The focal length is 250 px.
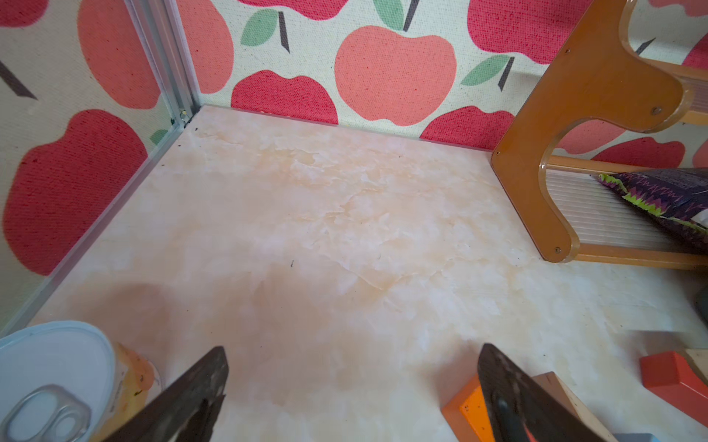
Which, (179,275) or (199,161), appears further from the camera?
(199,161)

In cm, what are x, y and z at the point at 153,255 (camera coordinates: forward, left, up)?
(22.7, 17.9, -3.4)

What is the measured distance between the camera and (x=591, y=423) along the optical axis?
172 millimetres

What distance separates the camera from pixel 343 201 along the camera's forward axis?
305 mm

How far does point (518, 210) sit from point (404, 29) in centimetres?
28.3

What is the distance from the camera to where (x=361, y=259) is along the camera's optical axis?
0.845ft

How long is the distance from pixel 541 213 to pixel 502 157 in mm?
108

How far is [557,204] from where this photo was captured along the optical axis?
0.36 metres

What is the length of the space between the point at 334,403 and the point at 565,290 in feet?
0.89

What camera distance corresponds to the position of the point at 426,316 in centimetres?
23.1

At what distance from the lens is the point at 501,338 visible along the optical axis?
0.23 metres

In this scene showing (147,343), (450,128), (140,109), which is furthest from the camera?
(450,128)

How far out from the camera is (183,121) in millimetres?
402

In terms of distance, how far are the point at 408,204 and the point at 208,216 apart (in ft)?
0.76

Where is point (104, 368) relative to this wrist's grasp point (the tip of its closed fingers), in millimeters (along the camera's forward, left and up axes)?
(31, 125, -23)

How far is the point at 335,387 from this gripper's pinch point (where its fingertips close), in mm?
116

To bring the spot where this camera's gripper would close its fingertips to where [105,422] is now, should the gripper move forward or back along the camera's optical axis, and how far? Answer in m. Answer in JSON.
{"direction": "forward", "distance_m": 0.024}

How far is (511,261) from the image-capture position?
287 millimetres

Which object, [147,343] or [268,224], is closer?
[147,343]

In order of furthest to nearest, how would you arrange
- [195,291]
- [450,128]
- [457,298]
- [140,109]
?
[450,128] → [140,109] → [457,298] → [195,291]

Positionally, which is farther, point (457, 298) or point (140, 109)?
point (140, 109)

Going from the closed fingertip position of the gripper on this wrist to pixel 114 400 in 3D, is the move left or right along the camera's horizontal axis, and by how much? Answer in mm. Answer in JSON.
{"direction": "left", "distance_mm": 118}

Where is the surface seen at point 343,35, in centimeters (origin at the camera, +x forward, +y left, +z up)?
(35.4, 0.8, 24.1)

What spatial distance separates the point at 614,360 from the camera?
0.759ft

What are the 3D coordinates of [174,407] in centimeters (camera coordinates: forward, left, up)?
(6.9, 4.8, -5.0)

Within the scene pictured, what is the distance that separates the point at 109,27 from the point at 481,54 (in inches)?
18.84

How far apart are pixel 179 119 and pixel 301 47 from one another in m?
0.22
